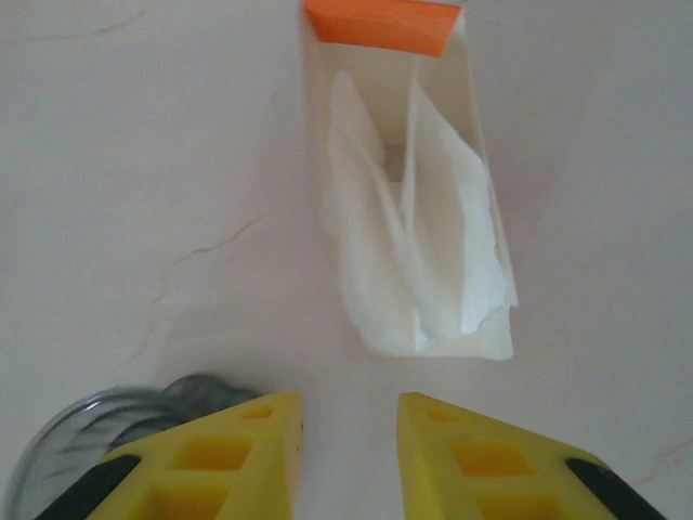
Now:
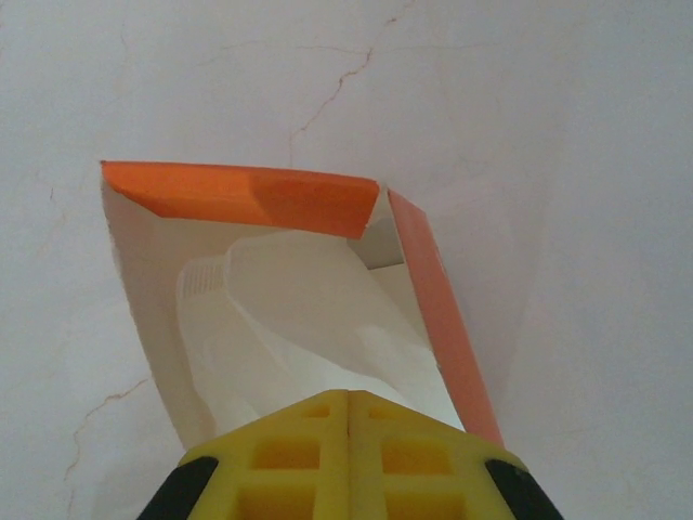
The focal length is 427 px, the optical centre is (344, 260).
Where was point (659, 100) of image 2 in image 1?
[663, 84]
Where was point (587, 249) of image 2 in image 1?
[589, 190]
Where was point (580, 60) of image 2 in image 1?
[604, 47]
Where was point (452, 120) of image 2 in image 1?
[496, 79]
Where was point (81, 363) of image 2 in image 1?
[180, 222]
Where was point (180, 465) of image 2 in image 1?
on the gripper
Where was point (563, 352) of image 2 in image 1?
[560, 266]
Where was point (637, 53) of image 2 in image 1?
[649, 47]
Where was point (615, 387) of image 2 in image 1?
[598, 300]
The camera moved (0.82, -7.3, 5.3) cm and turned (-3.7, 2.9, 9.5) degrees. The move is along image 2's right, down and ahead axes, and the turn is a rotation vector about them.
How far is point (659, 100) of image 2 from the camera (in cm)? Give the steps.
Same point in image 1: (663, 84)
Lens distortion: small
Corrected for the turn = (663, 84) rotated by (3.7, -2.9, -9.5) degrees = (605, 9)
Disparity in y = 9 - 100 = -91 px
Pixels from centre = 9 - 260 = -251 px
Depth = (focal length × move down - pixels from centre × move ahead) / disparity = (427 × (-7.3) - (-251) × 5.3) / (-91) = (-3117.1 - (-1330.3)) / (-91) = -1786.8 / (-91) = 19.6 cm
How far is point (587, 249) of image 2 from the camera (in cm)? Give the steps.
Same point in image 1: (589, 190)
Lens distortion: small
Corrected for the turn = (589, 190) rotated by (3.7, -2.9, -9.5) degrees = (548, 126)
Disparity in y = 126 - 249 = -123 px
Pixels from centre = 126 - 260 = -134 px
Depth = (focal length × move down - pixels from centre × move ahead) / disparity = (427 × (-7.3) - (-134) × 5.3) / (-123) = (-3117.1 - (-710.2)) / (-123) = -2406.9 / (-123) = 19.6 cm
